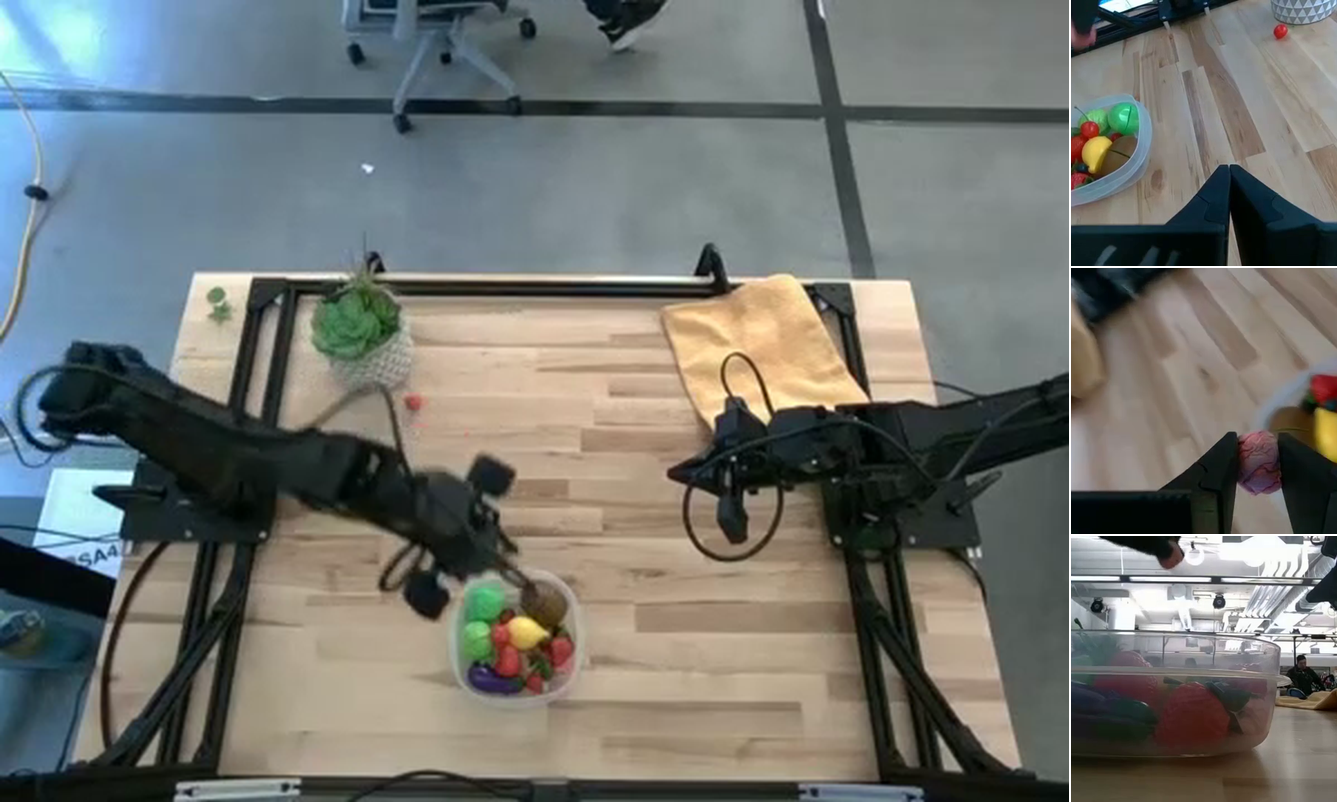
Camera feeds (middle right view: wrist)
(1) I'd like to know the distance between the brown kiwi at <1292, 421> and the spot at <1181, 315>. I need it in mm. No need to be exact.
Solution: 289 millimetres
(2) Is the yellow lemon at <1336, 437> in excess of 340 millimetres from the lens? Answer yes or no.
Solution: no
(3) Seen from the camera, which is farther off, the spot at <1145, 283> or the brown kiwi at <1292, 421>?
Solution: the spot at <1145, 283>
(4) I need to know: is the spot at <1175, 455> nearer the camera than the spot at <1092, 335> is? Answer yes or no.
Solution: yes
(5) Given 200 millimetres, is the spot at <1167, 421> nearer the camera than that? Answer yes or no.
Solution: no
